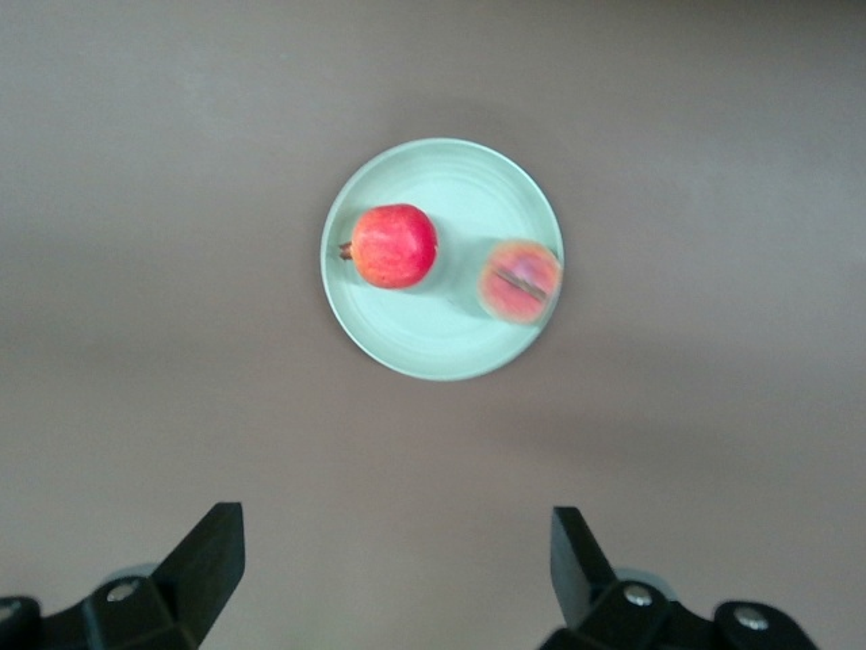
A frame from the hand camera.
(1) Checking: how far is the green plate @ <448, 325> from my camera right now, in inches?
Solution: Roughly 20.7 inches from the viewpoint.
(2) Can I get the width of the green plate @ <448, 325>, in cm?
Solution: My estimate is 23.3 centimetres.
